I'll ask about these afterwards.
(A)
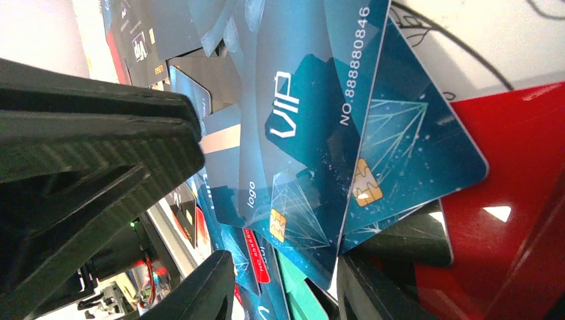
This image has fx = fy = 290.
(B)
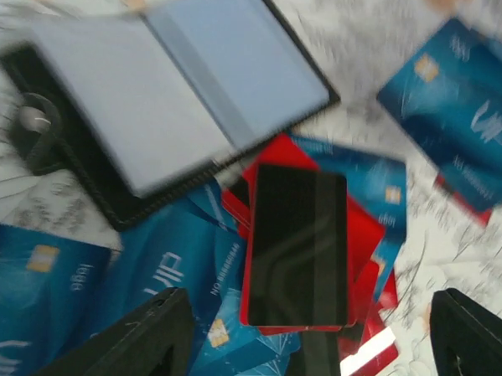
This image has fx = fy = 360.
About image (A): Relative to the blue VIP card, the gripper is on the left.
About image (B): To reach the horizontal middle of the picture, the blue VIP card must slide right.
